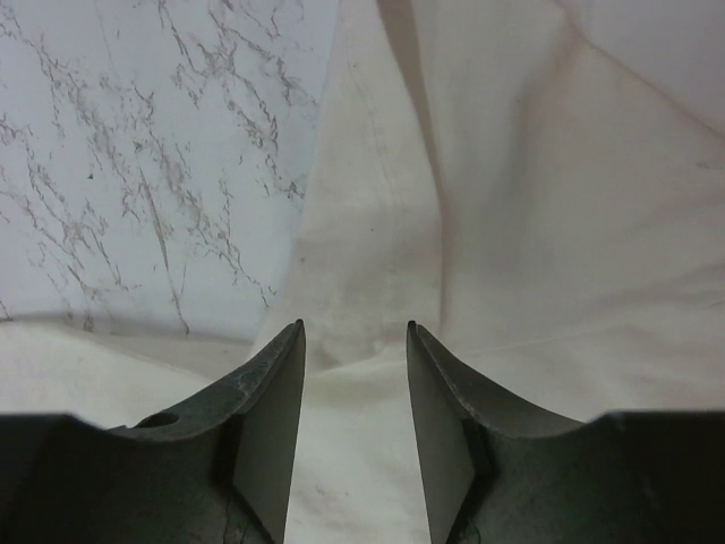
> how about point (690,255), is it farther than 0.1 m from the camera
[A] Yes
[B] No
[A]
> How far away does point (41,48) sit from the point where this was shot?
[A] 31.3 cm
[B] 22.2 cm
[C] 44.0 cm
[B]
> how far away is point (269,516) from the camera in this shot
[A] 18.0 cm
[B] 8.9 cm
[B]
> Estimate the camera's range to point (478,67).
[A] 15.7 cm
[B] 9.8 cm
[A]
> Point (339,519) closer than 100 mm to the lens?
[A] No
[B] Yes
[A]
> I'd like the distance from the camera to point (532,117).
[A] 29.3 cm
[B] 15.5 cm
[B]
